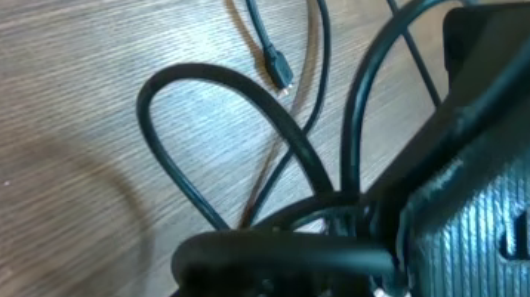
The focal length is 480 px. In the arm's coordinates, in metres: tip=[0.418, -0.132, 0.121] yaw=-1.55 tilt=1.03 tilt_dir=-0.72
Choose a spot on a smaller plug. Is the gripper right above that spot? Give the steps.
Smaller plug: pixel (276, 64)
Spot straight below the gripper: (293, 259)
Error right in the picture ≈ 0.133 m (measured parallel to the ground, though from here the point appears left of the landing spot)
Error up in the picture ≈ 0.096 m
Picture right, in the arm's axes = (cos(yaw), sin(yaw)) = (cos(-1.55), sin(-1.55)) = (0.021, -1.000)
Picture up, in the arm's axes = (-sin(yaw), cos(yaw)) = (1.000, 0.021)
Move = error right × picture right + error up × picture up = 0.133 × (0.021, -1.000) + 0.096 × (1.000, 0.021) = (0.099, -0.131) m
Goal = tip + move = (0.418, -0.132) + (0.099, -0.131) = (0.517, -0.263) m
Distance to move = √(0.099² + (-0.131)²) = 0.164 m
Lined up (within 0.02 m)? 0.164 ≥ 0.02, so no
